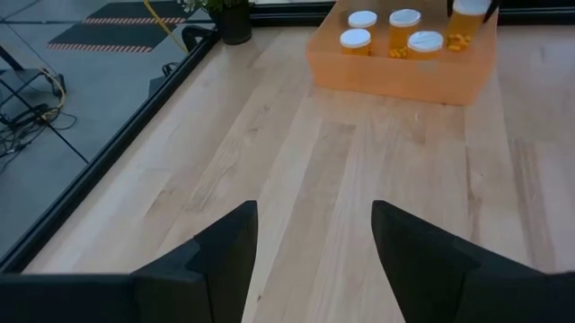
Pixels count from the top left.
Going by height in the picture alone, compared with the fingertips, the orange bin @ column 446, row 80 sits higher.
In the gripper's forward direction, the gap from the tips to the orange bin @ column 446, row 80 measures 30.0 centimetres.
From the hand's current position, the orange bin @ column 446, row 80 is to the right.
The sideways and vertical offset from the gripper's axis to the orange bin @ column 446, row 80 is 19.5 centimetres to the right and 2.9 centimetres up.
